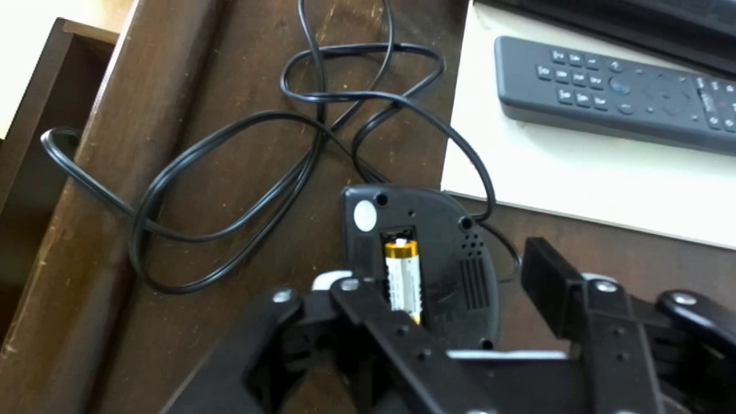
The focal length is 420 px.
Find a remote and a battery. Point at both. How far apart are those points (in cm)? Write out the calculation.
Remote: at (573, 89), depth: about 20.9 cm
Battery: at (399, 249), depth: about 17.8 cm
Offset in the image plane: about 11.6 cm
Depth offset = 20.9 - 17.8 = 3.1 cm
Total distance = sqrt(offset in the image plane^2 + depth offset^2) = sqrt(11.6^2 + 3.1^2) = 12.0 cm
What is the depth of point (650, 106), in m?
0.21
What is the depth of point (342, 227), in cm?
18.7
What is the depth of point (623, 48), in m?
0.25
